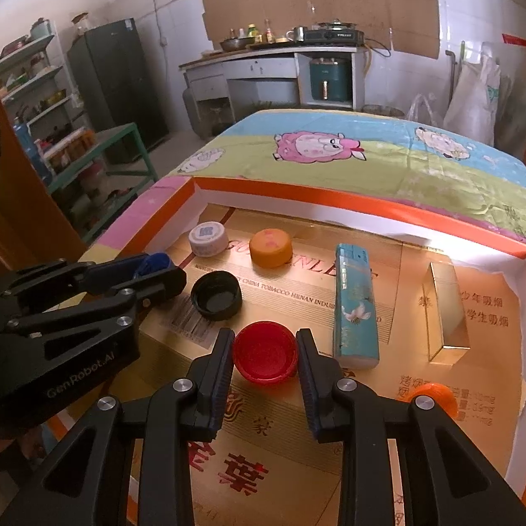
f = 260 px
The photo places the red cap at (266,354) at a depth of 4.6 inches.
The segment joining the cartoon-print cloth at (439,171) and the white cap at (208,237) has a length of 10.4 inches.
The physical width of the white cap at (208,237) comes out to 1.1 inches.
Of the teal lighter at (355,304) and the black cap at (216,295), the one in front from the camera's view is the teal lighter.
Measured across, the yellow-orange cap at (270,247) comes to 1.1 inches.
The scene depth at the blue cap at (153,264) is 6.5 inches.
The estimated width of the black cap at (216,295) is 1.2 inches.
